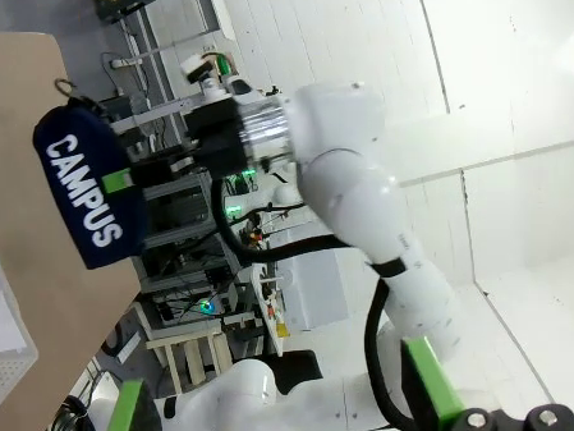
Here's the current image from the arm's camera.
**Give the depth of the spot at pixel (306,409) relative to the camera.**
Roughly 71 cm

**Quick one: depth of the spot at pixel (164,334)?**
Roughly 273 cm

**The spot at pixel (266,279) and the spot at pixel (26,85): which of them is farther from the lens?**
The spot at pixel (266,279)

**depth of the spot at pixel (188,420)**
Roughly 80 cm

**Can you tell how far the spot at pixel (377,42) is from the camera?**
Roughly 393 cm

